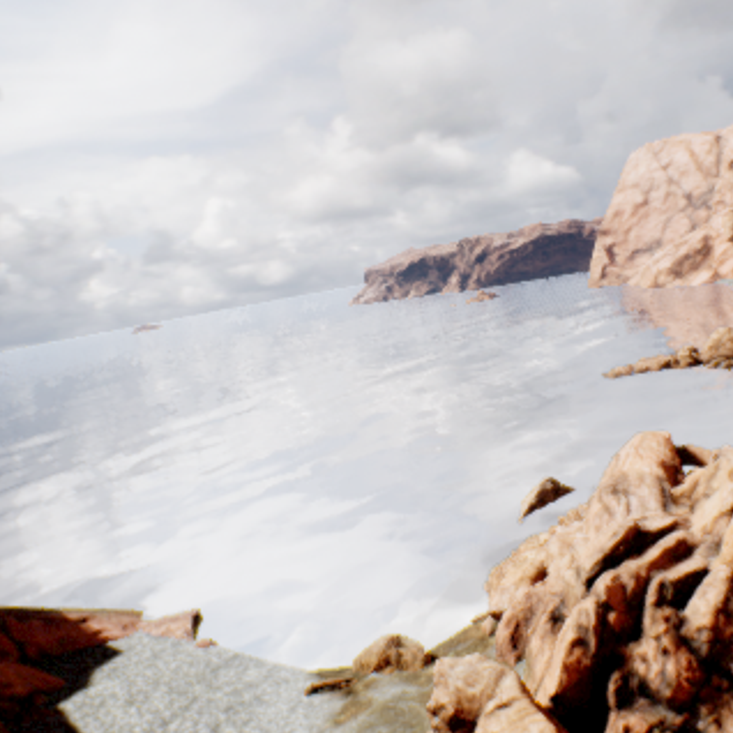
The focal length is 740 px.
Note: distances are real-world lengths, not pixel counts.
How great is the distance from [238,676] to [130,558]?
17.0 m

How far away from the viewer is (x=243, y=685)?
24213 millimetres

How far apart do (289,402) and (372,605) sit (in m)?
51.0

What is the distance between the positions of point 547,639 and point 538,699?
1757 mm

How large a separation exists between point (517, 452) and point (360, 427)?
60.4 ft

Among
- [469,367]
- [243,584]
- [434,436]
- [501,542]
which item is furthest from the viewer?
[469,367]

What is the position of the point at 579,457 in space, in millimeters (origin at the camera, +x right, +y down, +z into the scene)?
(12031, 4926, 40551)

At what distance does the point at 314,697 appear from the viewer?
22.9m

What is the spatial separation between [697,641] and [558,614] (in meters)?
4.25

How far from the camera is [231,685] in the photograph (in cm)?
2428

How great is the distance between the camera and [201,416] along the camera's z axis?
267 ft

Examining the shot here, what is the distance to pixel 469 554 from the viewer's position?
102 ft

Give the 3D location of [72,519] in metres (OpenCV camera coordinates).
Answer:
(-18.33, 9.45, 50.44)

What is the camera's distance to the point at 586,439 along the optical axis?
1722 inches

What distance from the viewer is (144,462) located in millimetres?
63767

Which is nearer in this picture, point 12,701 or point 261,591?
point 12,701

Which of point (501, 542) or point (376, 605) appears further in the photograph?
point (501, 542)

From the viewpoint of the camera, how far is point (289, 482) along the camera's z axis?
48.1 metres

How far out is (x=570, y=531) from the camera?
74.5 ft

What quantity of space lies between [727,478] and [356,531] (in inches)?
860

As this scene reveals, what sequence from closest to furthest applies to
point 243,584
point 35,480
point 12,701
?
point 12,701 → point 243,584 → point 35,480

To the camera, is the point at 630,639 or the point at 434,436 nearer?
the point at 630,639

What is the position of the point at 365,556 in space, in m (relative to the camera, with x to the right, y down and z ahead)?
(0.18, 8.21, 33.60)
